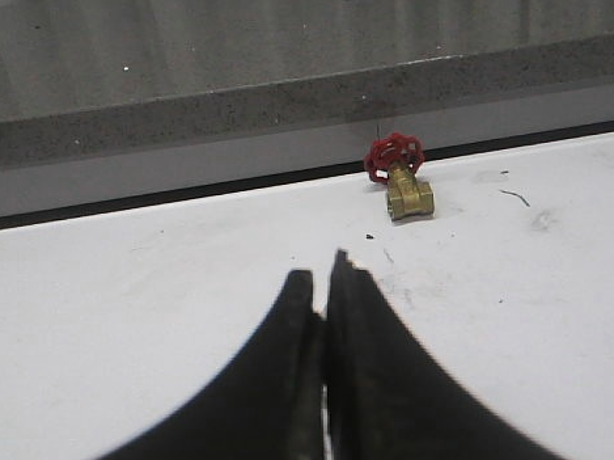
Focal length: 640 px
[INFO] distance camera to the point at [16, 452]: 35.2 centimetres
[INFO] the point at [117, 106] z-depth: 53.6 centimetres
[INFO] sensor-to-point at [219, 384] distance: 8.1 centimetres
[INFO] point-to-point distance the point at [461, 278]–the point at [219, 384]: 36.5 centimetres
